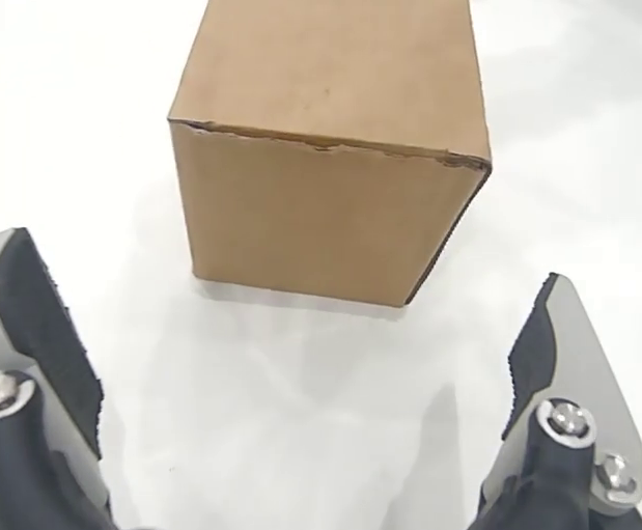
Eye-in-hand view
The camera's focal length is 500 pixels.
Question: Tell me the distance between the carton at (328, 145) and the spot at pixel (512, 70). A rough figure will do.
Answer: Best guess: 8 in.

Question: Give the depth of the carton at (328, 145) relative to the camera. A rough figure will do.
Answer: The camera is 5 in from the carton at (328, 145).

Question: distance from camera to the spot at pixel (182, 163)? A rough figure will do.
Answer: Close to 5 in.

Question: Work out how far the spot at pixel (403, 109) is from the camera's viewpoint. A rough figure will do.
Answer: The spot at pixel (403, 109) sits about 5 in away.

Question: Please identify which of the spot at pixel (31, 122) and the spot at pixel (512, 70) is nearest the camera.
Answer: The spot at pixel (31, 122) is the nearer one.

